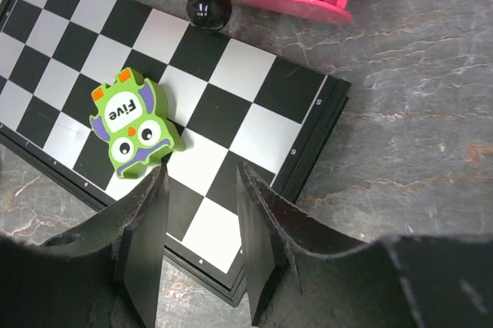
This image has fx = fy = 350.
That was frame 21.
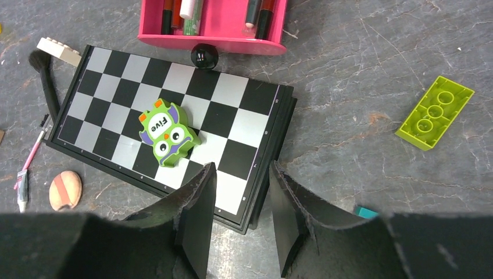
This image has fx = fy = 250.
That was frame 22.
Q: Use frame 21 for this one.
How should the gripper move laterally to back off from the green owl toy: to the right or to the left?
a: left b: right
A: b
